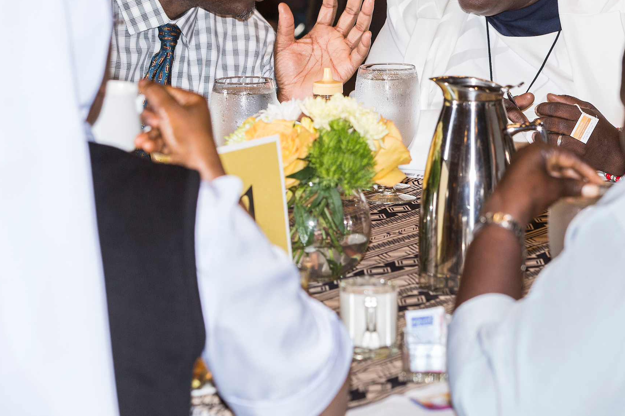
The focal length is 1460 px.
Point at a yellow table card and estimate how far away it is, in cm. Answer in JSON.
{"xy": [261, 185], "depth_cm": 148.8}
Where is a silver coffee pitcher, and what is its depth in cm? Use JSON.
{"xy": [462, 174], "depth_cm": 153.7}
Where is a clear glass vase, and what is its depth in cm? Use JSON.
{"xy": [333, 242], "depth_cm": 153.7}
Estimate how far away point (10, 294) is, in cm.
130.4
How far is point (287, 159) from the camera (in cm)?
151.7
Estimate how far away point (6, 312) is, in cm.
130.5
